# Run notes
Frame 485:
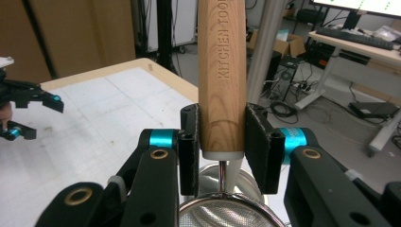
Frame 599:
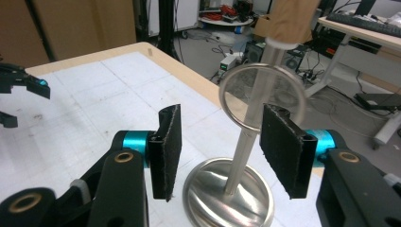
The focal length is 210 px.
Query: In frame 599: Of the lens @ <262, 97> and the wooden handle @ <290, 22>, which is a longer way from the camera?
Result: the lens
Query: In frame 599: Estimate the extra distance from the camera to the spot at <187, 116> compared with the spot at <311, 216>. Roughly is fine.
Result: 153 mm
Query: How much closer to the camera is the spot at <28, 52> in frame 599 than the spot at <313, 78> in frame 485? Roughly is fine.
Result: 720 mm
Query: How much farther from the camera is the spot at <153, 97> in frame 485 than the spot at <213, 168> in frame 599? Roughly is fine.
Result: 243 mm
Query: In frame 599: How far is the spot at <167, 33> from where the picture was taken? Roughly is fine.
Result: 1443 mm
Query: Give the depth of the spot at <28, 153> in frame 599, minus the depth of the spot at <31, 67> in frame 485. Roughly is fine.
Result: -1188 mm
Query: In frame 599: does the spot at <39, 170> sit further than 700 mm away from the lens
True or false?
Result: false
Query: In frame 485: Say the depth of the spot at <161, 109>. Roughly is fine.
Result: 556 mm
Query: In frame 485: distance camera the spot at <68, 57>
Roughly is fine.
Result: 1661 mm
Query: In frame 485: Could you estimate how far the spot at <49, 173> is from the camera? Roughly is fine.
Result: 375 mm
